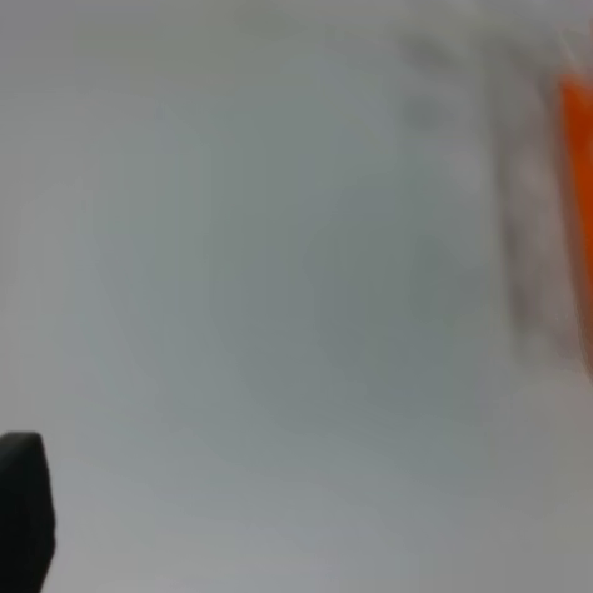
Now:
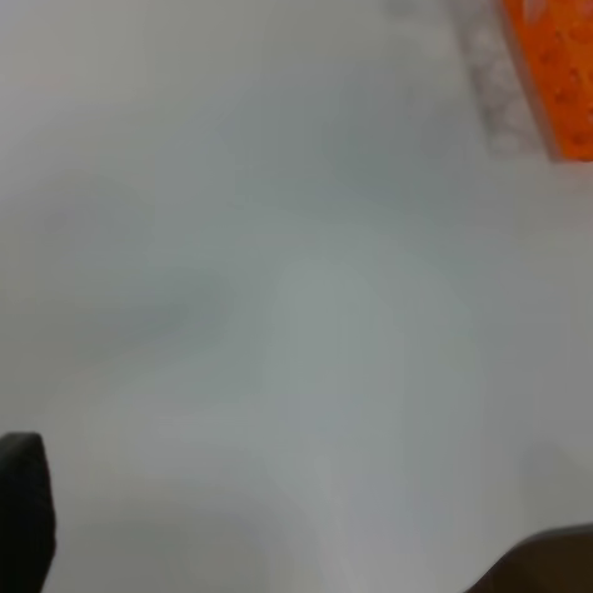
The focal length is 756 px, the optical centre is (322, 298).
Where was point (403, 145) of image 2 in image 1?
[446, 400]
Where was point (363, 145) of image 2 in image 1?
[391, 396]
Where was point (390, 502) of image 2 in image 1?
out of view
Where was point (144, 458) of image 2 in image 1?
out of view
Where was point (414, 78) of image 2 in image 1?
[472, 276]
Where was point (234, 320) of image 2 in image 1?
out of view
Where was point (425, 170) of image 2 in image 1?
[473, 449]
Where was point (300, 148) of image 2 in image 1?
[305, 395]
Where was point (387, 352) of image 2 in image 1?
out of view
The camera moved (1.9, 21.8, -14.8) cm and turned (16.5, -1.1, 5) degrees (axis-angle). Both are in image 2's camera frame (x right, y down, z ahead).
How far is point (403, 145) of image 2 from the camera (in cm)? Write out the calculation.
Match in image 1: (446, 400)
Lens distortion: small
Corrected for the turn = (446, 400) rotated by (-16.5, 1.1, -5) degrees = (491, 625)
Disparity in y = 625 − 145 = 480 px
Pixels from centre = 625 − 298 = 327 px
Depth = (focal length × move down − pixels from centre × move ahead) ÷ disparity = (756 × 21.8 − 327 × (-14.8)) ÷ 480 = (16480.8 − (-4839.6)) ÷ 480 = 21320.4 ÷ 480 = 44.4 cm
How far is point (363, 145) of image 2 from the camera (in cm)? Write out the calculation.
Match in image 1: (391, 396)
Lens distortion: small
Corrected for the turn = (391, 396) rotated by (-16.5, 1.1, -5) degrees = (431, 625)
Disparity in y = 625 − 145 = 480 px
Pixels from centre = 625 − 298 = 327 px
Depth = (focal length × move down − pixels from centre × move ahead) ÷ disparity = (756 × 21.8 − 327 × (-14.8)) ÷ 480 = (16480.8 − (-4839.6)) ÷ 480 = 21320.4 ÷ 480 = 44.4 cm
